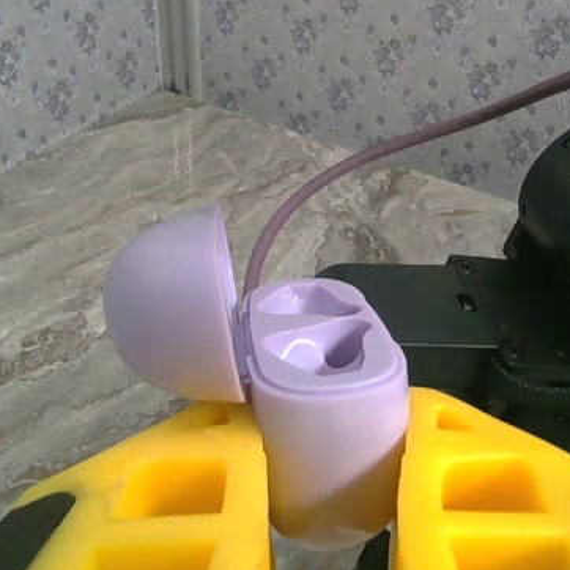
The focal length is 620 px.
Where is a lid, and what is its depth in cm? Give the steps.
Location: (169, 299)
Opposite edges: (157, 224), (185, 395)
Apparent size = sqrt((185 - 157)^2 + (395 - 224)^2) = 173 px
True size: about 2.2 cm
Distance from the camera = focal length * true size / apparent size = 620 * 2.2 / 173 = 7.9 cm
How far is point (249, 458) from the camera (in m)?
0.069
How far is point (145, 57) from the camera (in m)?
0.834
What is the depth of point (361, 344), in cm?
8.6
